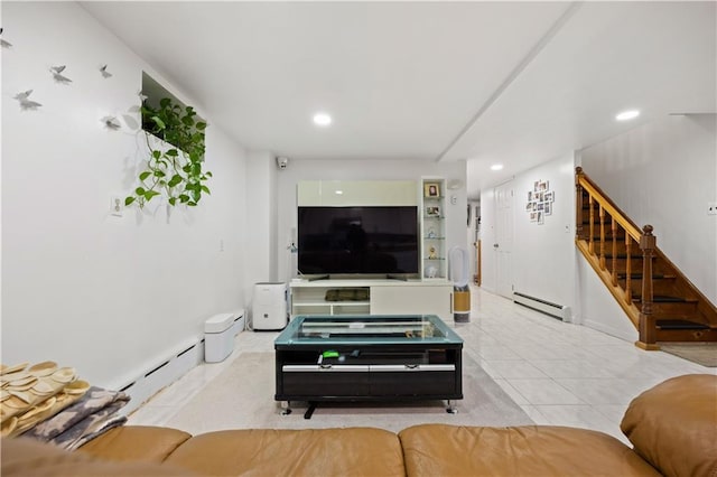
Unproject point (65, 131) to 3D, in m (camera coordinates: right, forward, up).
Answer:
(-1.48, 1.54, 0.54)

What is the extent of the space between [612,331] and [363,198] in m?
3.44

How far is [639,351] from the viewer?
2980 mm

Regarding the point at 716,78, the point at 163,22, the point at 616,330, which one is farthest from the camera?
the point at 616,330

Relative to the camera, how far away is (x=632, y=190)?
165 inches

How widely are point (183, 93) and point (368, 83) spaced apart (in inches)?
61.6

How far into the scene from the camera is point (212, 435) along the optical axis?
1009mm

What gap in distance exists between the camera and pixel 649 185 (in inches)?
154

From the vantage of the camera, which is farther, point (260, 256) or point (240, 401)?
point (260, 256)

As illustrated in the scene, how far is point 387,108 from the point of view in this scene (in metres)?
2.86

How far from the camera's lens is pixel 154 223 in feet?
7.12

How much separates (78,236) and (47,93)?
0.70 metres

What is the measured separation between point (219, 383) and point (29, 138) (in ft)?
6.19

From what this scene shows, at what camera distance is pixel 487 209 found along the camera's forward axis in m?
6.77

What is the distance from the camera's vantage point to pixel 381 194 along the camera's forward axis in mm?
4434

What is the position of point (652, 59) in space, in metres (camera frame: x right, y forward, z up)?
(2.03, 2.09, 1.23)

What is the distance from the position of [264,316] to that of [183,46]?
2.86 metres

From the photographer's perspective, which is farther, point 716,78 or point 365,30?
point 716,78

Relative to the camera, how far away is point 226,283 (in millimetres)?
3432

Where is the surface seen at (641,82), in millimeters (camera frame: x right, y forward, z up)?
(2226, 2385, 1230)

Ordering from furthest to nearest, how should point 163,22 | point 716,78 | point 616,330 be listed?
point 616,330 → point 716,78 → point 163,22

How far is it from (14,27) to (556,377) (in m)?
3.82

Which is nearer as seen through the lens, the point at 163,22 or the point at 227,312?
the point at 163,22
